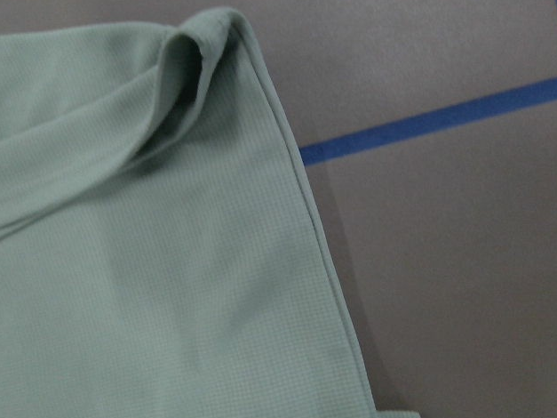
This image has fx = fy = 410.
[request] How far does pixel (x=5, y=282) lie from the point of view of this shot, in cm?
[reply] 23.5 centimeters
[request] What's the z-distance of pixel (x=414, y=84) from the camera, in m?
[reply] 0.194 meters
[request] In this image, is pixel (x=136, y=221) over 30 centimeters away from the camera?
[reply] no
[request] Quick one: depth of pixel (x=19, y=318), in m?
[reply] 0.233 meters
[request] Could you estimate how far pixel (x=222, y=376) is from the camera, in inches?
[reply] 8.0 inches
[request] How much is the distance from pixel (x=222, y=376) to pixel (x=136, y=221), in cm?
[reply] 9.1 centimeters
